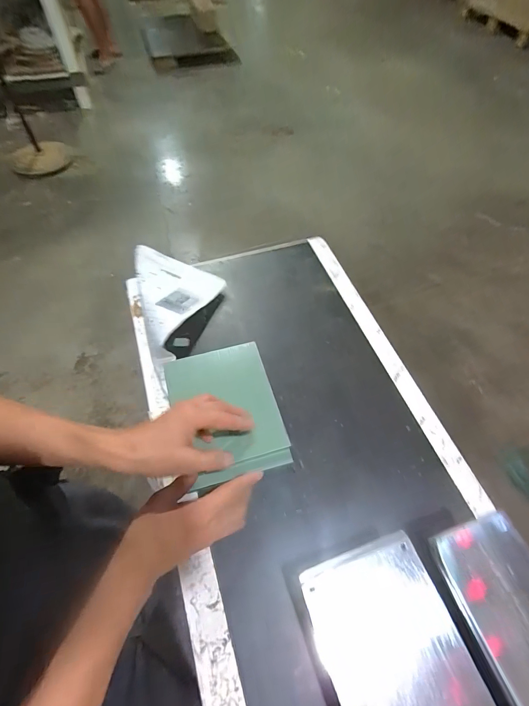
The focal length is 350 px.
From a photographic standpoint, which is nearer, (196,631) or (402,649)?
(402,649)

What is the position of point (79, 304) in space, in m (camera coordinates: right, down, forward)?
(-1.084, -0.283, 2.046)

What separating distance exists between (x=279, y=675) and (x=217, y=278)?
22.35 inches

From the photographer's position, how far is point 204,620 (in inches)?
15.63

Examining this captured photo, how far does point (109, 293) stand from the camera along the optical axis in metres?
2.010

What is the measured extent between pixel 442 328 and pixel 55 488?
1.817 metres

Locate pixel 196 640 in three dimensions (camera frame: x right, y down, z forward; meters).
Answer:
(-0.075, 0.320, 0.387)

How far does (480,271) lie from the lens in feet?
6.339

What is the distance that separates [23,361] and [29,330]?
0.882 ft

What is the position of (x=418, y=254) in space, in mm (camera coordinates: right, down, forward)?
(849, -542, 1918)

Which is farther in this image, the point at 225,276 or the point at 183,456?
the point at 225,276

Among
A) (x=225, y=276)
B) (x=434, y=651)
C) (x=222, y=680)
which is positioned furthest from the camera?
(x=225, y=276)

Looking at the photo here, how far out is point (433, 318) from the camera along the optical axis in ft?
5.970

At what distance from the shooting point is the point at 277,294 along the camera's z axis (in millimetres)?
646

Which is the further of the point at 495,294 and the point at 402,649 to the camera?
the point at 495,294

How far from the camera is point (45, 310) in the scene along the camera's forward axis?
6.637 feet

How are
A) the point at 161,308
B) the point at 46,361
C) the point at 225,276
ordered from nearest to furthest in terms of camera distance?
the point at 161,308, the point at 225,276, the point at 46,361

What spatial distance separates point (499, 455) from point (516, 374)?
0.458 metres

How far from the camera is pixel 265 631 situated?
387 mm

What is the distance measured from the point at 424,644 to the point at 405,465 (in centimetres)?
19.4

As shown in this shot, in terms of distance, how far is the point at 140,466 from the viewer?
0.357 metres

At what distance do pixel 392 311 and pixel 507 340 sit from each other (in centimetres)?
55.5

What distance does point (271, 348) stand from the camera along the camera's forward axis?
1.951 ft
